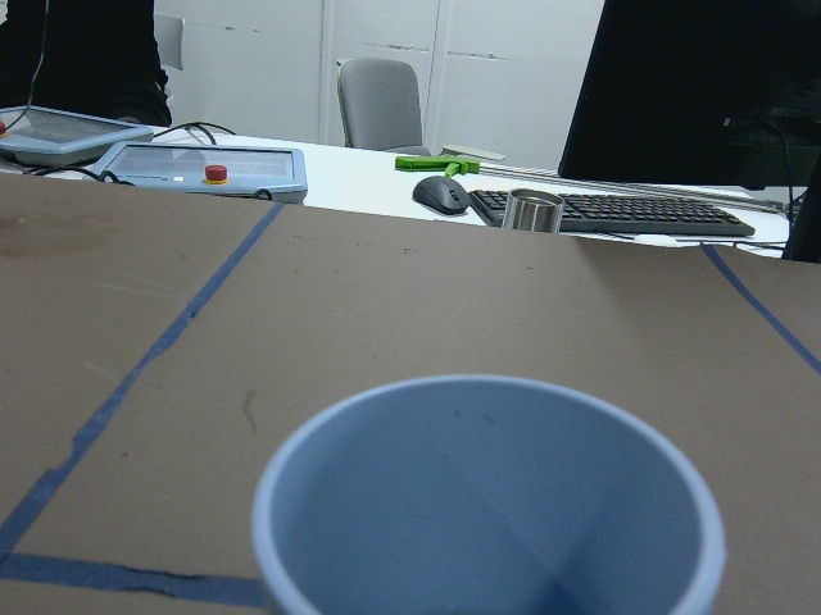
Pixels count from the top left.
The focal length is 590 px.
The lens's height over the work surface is 0.19 metres.
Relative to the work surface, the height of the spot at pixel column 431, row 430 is 0.09 metres.
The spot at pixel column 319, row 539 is 0.07 metres above the work surface.
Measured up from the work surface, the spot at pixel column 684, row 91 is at 0.13 metres.
